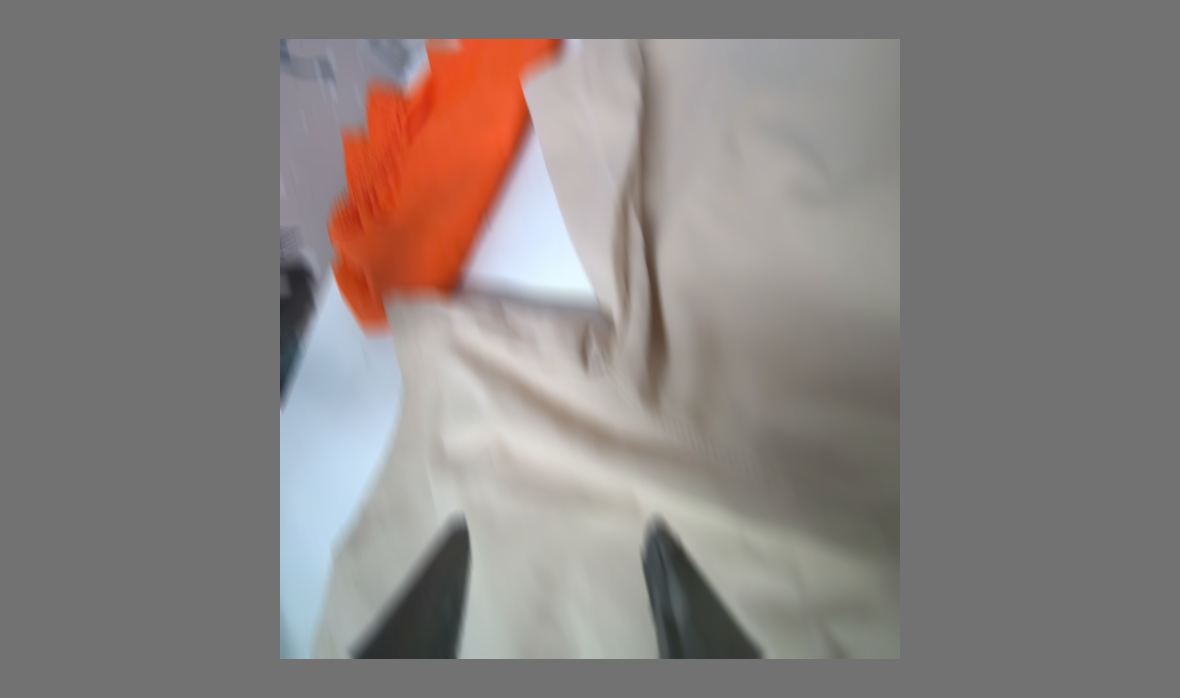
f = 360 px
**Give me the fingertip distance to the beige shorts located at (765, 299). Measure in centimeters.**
Around 14 centimeters, I'd say.

